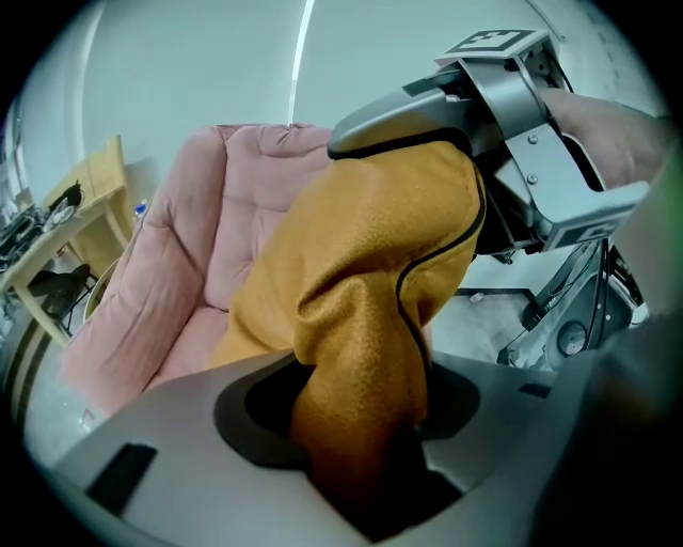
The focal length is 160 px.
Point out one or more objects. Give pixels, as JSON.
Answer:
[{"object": "pillow", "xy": [352, 278]}, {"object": "wooden side table", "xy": [64, 235]}, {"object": "pink seat", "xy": [181, 267]}]

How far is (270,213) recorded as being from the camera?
389mm

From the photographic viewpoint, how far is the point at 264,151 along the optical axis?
32.3 centimetres

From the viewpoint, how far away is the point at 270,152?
0.325 metres

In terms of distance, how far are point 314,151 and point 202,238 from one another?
0.359 m

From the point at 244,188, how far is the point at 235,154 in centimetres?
10.2

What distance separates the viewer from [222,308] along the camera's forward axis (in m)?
0.357

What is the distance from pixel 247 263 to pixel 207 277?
0.388ft

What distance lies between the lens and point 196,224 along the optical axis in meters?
0.316

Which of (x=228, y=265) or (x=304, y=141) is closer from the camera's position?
(x=304, y=141)

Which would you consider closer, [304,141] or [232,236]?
[304,141]

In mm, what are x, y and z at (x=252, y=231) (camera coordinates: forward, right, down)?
(389, -240, -106)

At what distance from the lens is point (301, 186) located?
0.362 meters

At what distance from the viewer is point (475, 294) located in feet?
3.739

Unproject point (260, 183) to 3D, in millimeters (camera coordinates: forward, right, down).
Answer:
(353, -208, -223)

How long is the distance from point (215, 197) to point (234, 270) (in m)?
0.207

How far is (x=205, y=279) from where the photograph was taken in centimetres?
35.6

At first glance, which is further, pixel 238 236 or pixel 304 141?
pixel 238 236
